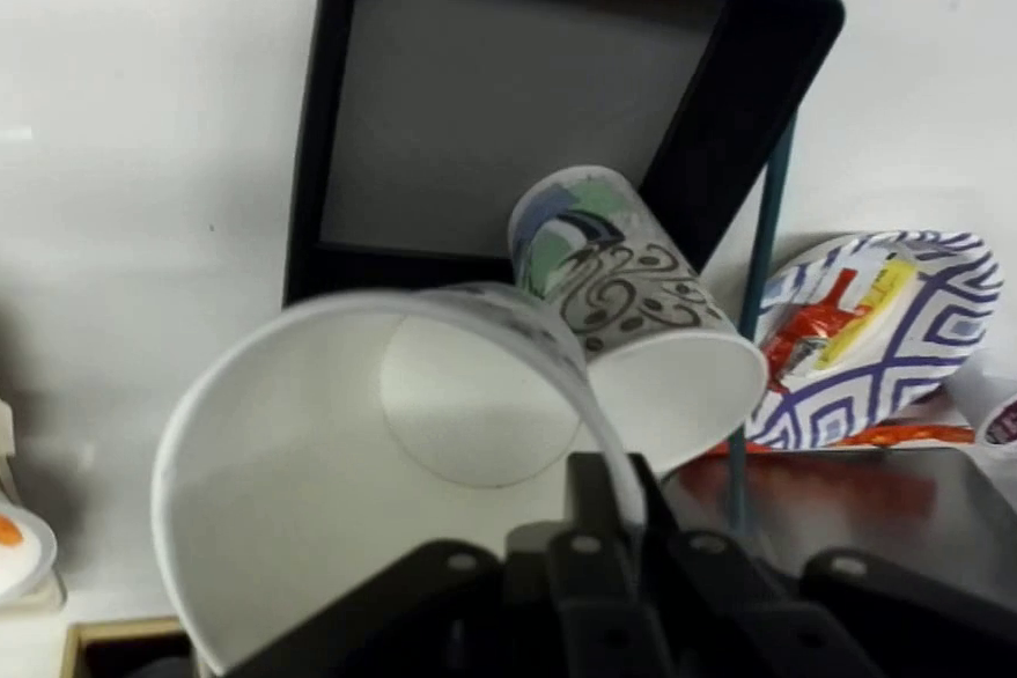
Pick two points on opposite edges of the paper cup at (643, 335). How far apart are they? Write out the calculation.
Physical size ≈ 13.5 cm
Edges: (530, 188), (723, 438)
Size in the image = √((723 − 530)² + (438 − 188)²) = 316 px
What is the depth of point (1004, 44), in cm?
37.0
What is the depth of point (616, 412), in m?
0.31
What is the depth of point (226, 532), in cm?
18.3
